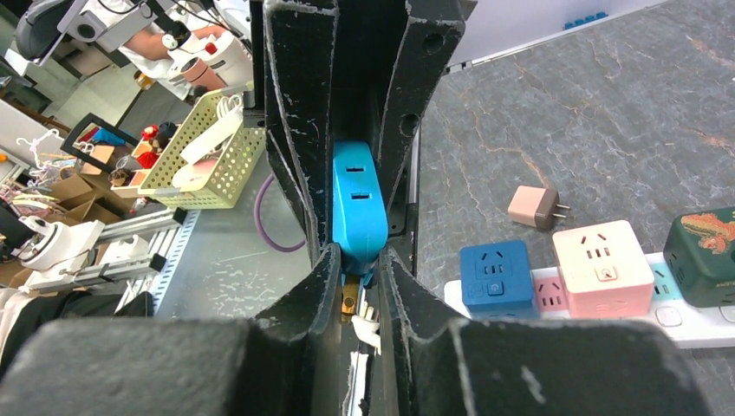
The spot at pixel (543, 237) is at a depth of 16.6 inches.
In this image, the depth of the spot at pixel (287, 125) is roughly 5.3 inches.
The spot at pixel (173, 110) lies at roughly 134.9 inches from the camera.
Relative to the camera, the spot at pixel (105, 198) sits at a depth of 97.6 inches.
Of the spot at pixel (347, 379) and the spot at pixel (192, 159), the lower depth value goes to the spot at pixel (347, 379).
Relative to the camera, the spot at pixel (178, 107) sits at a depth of 135.3 inches.
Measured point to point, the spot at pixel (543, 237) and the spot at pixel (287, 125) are 14.6 inches apart.
